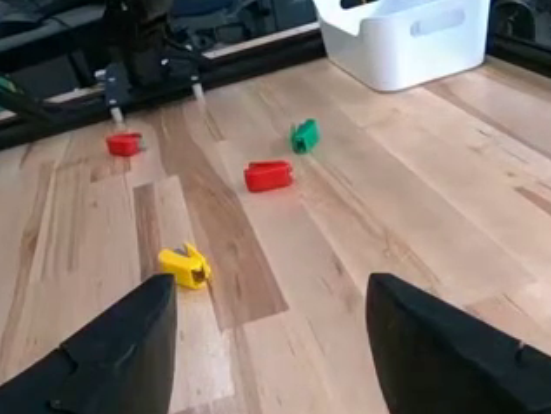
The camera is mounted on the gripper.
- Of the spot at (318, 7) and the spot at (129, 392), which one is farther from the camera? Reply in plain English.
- The spot at (318, 7).
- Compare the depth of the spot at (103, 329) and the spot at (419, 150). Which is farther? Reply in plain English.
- The spot at (419, 150), it's more distant.
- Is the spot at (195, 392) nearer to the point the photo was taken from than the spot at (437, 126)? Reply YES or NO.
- YES
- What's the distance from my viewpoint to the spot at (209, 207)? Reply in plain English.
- It's roughly 46.4 cm from the lens.
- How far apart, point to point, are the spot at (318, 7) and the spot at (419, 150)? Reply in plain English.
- Best guess: 30.9 cm.
